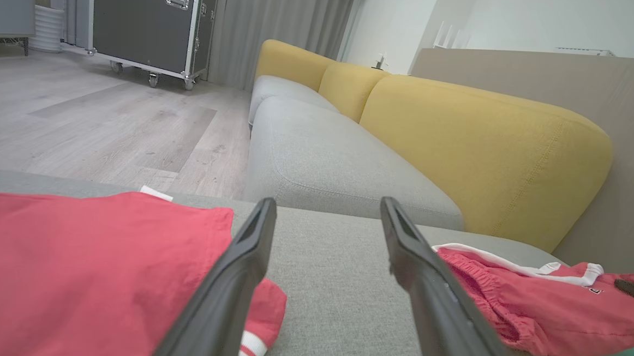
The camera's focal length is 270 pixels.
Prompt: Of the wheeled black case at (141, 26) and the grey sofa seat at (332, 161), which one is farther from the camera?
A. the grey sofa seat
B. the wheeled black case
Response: B

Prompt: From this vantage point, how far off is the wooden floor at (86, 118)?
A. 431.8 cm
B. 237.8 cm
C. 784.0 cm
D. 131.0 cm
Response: D

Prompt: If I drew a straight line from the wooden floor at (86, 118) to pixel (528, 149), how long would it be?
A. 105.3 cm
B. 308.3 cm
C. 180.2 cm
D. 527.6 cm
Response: C

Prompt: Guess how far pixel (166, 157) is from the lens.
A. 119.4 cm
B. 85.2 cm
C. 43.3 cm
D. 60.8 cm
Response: A

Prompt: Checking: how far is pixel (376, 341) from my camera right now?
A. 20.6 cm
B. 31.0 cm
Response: A

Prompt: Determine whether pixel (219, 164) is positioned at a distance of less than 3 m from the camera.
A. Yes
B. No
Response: A

